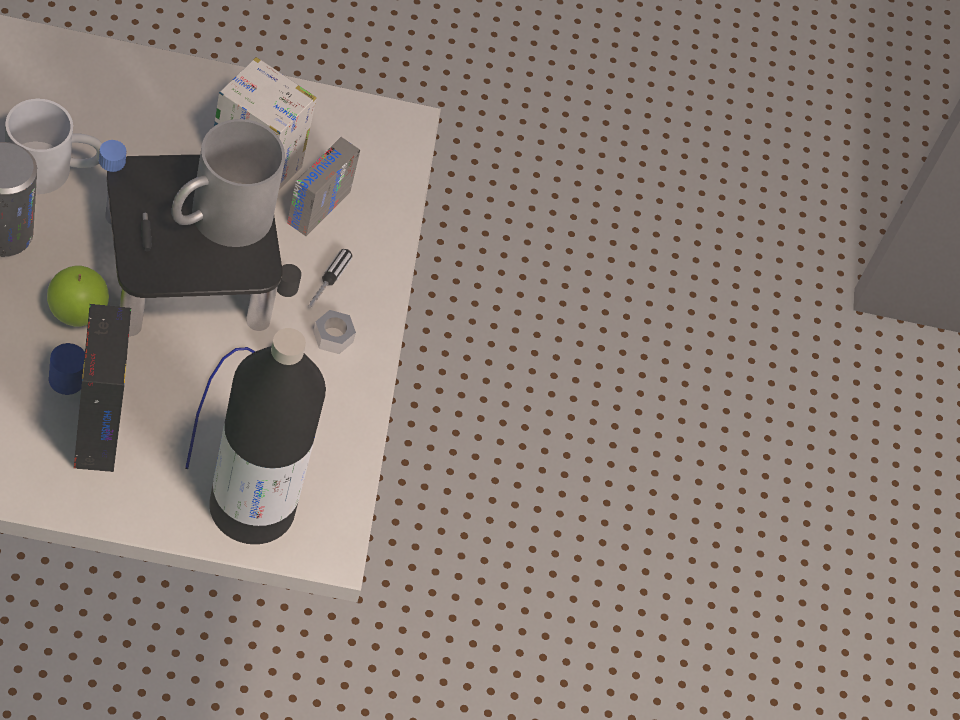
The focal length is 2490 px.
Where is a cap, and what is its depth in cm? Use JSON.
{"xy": [112, 155], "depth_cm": 260.0}
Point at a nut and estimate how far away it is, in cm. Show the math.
Position in the image: (330, 340)
Endpoints: (314, 326), (354, 337)
Apparent size = √((354 − 314)² + (337 − 326)²) = 41 px
Real size ≈ 4.4 cm
Distance from the camera = focal length × real size / apparent size = 2490 × 4.4 / 41 = 267.2 cm
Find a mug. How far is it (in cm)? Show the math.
Position in the image: (48, 141)
Endpoints: (28, 100), (69, 168)
Apparent size = √((69 − 28)² + (168 − 100)²) = 79 px
Real size ≈ 8.5 cm
Distance from the camera = focal length × real size / apparent size = 2490 × 8.5 / 79 = 267.9 cm
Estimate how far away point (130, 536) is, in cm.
248.4
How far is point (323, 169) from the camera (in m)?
2.672
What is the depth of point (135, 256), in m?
2.561
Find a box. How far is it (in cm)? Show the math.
Position in the image: (102, 387)
Endpoints: (82, 386), (123, 390)
Apparent size = √((123 − 82)² + (390 − 386)²) = 41 px
Real size ≈ 3.9 cm
Distance from the camera = focal length × real size / apparent size = 2490 × 3.9 / 41 = 236.9 cm
